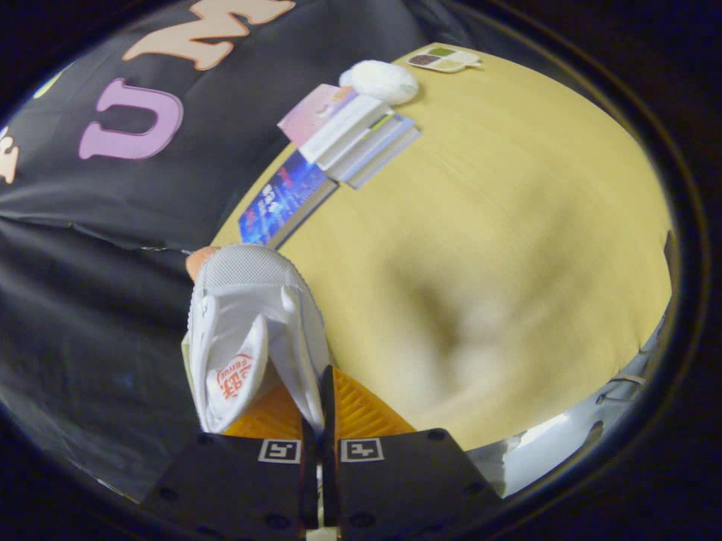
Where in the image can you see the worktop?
[511, 285]
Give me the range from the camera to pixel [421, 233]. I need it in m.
About 0.323 metres.
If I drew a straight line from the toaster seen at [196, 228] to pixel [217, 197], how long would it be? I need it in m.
There isn't a toaster in this view.
